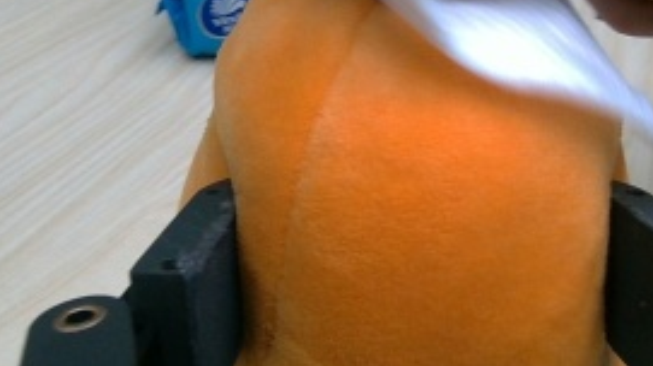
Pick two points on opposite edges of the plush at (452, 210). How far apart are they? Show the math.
Real size ≈ 5.8 cm
Edges: (239, 210), (608, 210)
Apparent size = 608 − 239 = 369 px
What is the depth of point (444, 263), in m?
0.07
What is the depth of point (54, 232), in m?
0.21
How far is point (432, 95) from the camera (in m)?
0.07
